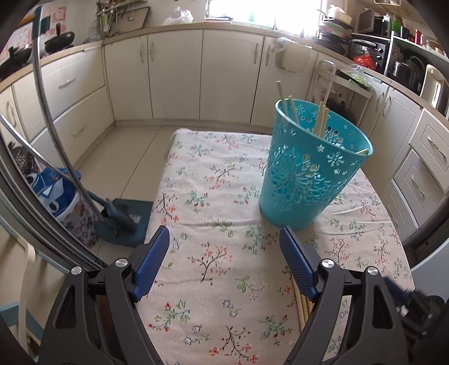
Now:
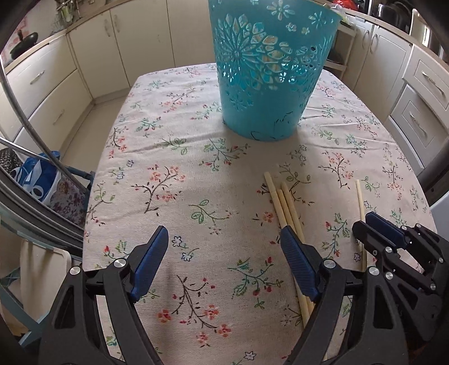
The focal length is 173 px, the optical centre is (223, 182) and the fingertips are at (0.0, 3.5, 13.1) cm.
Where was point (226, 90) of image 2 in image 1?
[272, 193]
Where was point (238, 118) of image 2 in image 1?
[275, 214]
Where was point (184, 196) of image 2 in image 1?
[232, 272]
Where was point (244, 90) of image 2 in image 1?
[287, 200]
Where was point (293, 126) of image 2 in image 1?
[312, 220]
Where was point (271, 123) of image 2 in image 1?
[299, 221]
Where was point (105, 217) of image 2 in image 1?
[164, 279]
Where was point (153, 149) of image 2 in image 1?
[204, 227]
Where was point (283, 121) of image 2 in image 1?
[307, 220]
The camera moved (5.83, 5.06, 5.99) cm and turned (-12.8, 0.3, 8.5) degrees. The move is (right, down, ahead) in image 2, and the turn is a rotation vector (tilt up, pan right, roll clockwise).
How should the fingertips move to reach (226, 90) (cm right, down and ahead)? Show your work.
In image 1: (272, 193)
Lens distortion: too large to triangulate
Depth ≈ 16.2 cm
Right of the camera ≈ 0.3 cm
Down from the camera ≈ -9.5 cm
From the fingertips = (right, down, depth) − fingertips = (0.3, -9.5, 16.2) − (0.0, 3.5, 13.1) = (0.3, -13.0, 3.1) cm
Between the fingers? no
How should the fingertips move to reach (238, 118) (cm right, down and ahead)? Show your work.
In image 1: (275, 214)
Lens distortion: too large to triangulate
Depth ≈ 18.1 cm
Right of the camera ≈ 1.6 cm
Down from the camera ≈ -7.0 cm
From the fingertips = (right, down, depth) − fingertips = (1.6, -7.0, 18.1) − (0.0, 3.5, 13.1) = (1.6, -10.5, 5.0) cm
Between the fingers? no
